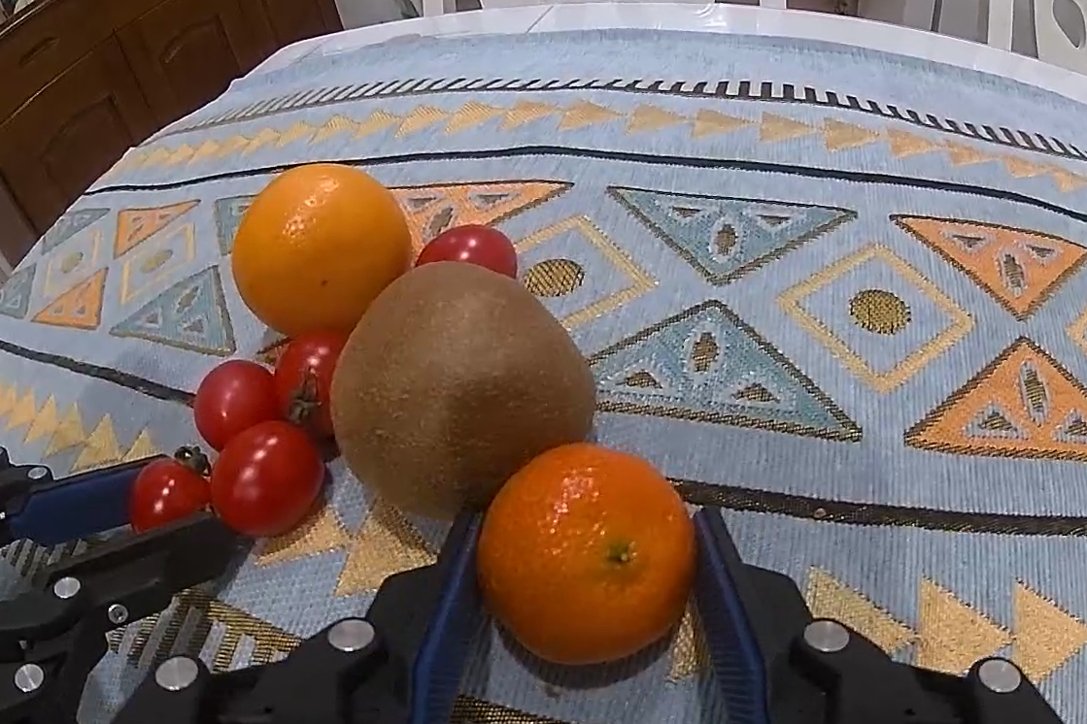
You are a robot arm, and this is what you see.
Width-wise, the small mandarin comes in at 4.0 cm.
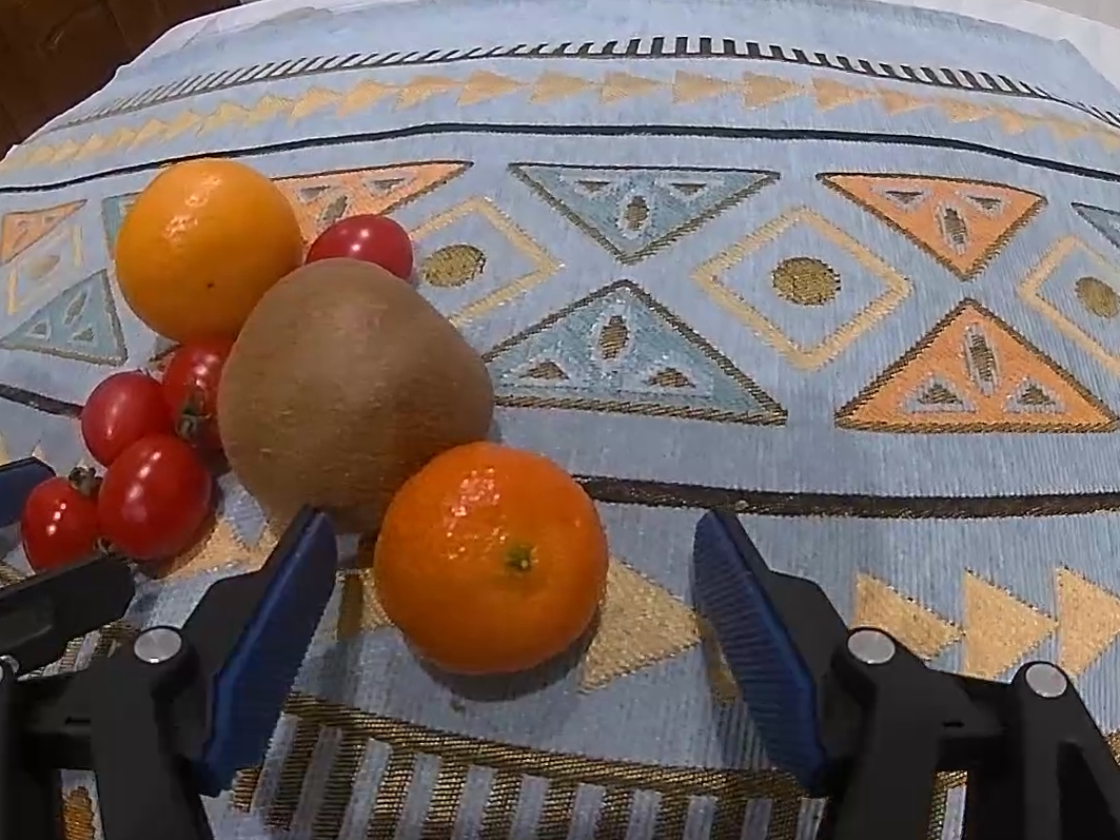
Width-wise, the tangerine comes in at 4.1 cm.
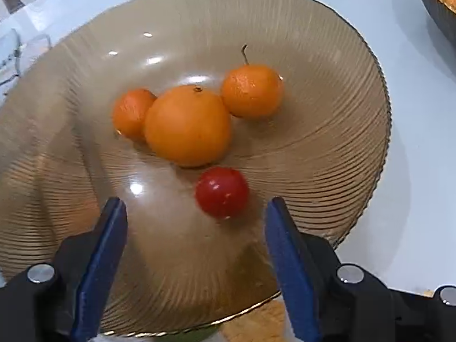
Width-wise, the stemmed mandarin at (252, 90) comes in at 4.4 cm.
